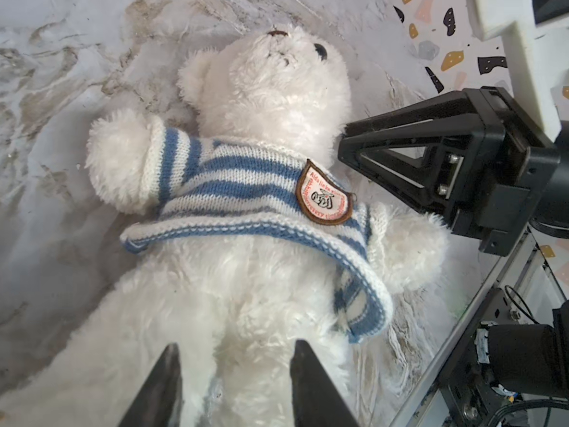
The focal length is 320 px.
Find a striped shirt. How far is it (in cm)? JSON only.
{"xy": [221, 185], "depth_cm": 16.6}
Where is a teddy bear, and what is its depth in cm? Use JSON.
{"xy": [272, 262], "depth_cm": 15.2}
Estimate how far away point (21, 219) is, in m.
0.182
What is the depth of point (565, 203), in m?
0.182
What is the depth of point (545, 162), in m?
0.157
